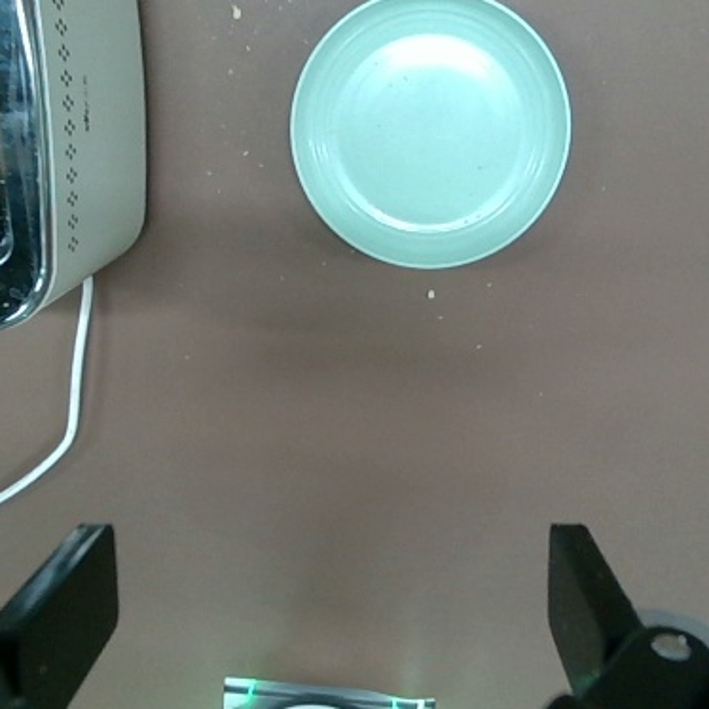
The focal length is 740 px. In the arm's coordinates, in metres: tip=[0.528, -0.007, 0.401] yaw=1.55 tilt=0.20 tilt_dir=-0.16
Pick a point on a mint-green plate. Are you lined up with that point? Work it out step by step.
Mint-green plate: at (433, 101)
Where the gripper would land: (381, 194)
Offset right in the image ≈ 0.040 m
Offset up in the image ≈ 0.068 m
Image right, in the arm's axes = (cos(yaw), sin(yaw)) = (cos(1.55), sin(1.55)) = (0.021, 1.000)
Image up, in the arm's axes = (-sin(yaw), cos(yaw)) = (-1.000, 0.021)
Move = offset right · image right + offset up · image up = 0.040 · (0.021, 1.000) + 0.068 · (-1.000, 0.021) = (-0.067, 0.041) m
New position = tip + move = (0.528, -0.007) + (-0.067, 0.041) = (0.461, 0.034) m
Length of the move = √((-0.067)² + 0.041²) = 0.079 m
Lined up (within 0.02 m)? 0.079 ≥ 0.02, so no
